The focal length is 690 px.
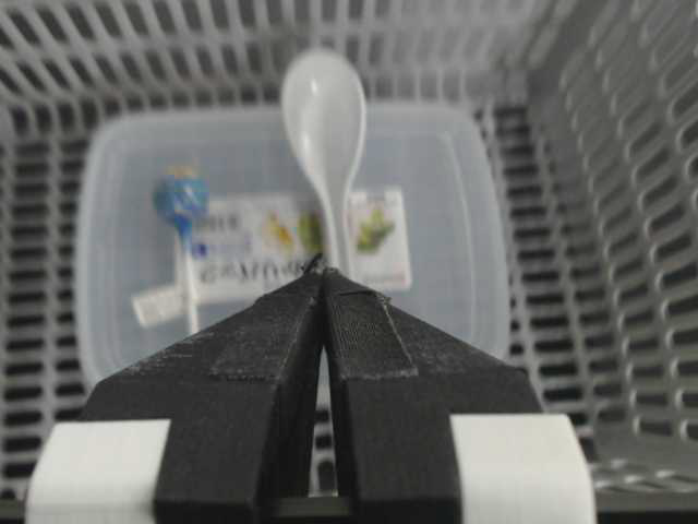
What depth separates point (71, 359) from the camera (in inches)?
15.64

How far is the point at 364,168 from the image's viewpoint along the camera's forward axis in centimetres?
36.2

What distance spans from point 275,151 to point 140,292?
99 mm

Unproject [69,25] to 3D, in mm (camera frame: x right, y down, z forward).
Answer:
(-143, -124, 371)

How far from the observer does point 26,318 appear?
0.41 metres

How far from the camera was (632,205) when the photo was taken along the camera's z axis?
377 millimetres

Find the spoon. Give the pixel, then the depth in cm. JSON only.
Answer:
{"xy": [324, 121], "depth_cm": 35.3}

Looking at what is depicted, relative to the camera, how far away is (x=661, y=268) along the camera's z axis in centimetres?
35.4

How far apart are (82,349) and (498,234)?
210 millimetres

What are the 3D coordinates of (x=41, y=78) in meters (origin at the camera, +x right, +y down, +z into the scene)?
(-0.175, -0.107, 0.411)

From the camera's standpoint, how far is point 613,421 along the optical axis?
0.39 meters

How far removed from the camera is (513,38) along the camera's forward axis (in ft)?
1.38

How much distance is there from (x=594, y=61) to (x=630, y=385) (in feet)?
0.60

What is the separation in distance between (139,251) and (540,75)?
27.9 centimetres

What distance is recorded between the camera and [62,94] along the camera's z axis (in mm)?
431
